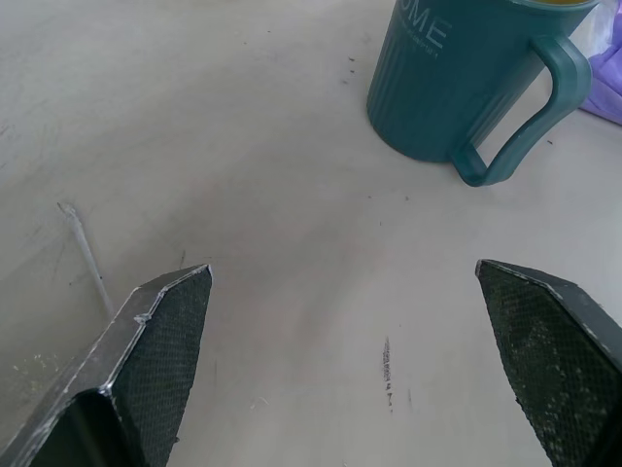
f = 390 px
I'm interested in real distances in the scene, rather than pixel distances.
(1) What is the direct line distance between point 257,234 and point 519,286?
Solution: 4.2 inches
(2) At what distance from the camera does point 408,431 appear?
Solution: 5.2 inches
(3) Give me the depth of point 126,57.
Solution: 8.1 inches
(4) From where this photo was taken, how far away is point 324,286?
Solution: 6.1 inches
(5) Would you say point 143,122 lies more than 5 inches from where the camera is?
Solution: Yep
